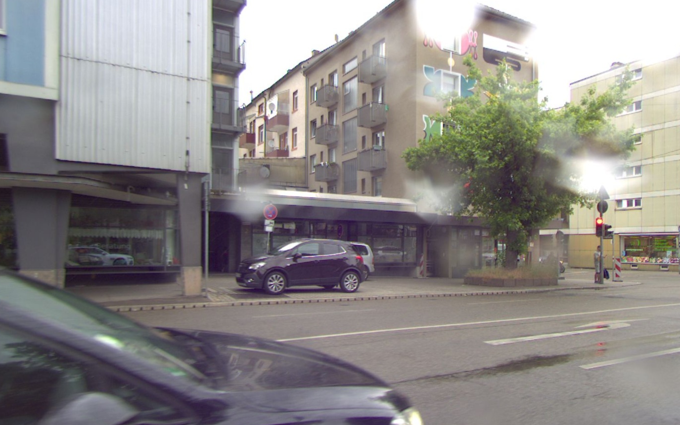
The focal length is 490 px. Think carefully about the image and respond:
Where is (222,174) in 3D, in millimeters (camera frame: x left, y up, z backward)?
(5396, 1670, -22761)

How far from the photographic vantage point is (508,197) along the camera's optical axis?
20.5 metres

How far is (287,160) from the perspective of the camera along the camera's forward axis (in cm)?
4018

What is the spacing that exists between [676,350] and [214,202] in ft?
53.6

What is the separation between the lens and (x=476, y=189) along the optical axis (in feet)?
66.3

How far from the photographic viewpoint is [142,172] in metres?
14.3

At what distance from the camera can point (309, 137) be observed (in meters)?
40.2

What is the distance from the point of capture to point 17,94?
38.2 feet

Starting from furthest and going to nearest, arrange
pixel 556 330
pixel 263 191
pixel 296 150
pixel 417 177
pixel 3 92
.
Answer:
pixel 296 150 → pixel 417 177 → pixel 263 191 → pixel 3 92 → pixel 556 330

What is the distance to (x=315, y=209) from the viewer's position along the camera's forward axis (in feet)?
71.9

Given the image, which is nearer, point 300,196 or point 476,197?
point 476,197

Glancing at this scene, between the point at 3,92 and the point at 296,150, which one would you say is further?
the point at 296,150

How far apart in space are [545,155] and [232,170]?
44.4 feet

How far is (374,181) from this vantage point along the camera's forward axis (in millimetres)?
31950

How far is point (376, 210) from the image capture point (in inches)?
940

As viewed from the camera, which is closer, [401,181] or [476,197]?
[476,197]

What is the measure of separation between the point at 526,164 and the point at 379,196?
9071 mm

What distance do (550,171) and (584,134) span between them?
18.5 ft

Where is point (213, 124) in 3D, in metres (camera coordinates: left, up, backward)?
(5.44, 3.61, -21.37)

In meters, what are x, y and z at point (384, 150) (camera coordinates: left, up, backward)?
(-2.76, 3.68, -30.29)

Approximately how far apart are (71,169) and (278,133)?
34.8m

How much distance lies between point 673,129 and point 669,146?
4.68 ft

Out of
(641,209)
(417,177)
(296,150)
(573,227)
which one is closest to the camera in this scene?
(417,177)
